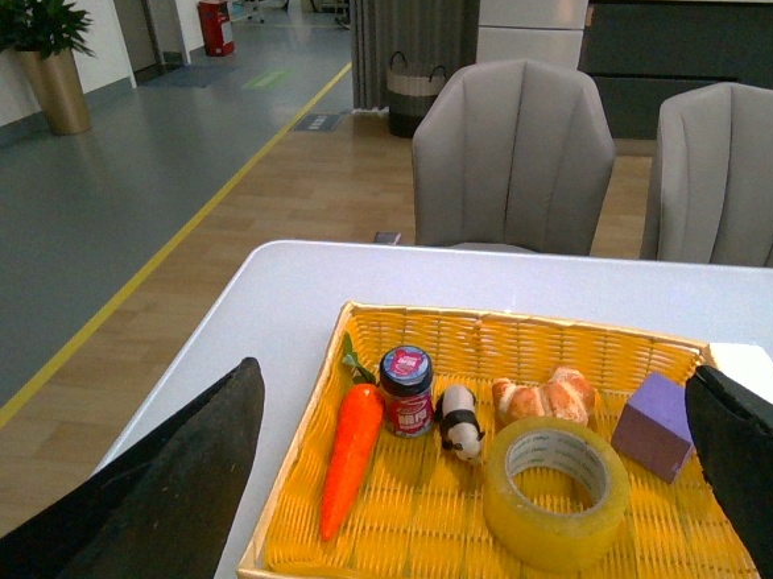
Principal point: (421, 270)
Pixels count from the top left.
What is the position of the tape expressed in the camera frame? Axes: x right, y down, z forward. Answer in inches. (3.8, 7.6, 14.5)
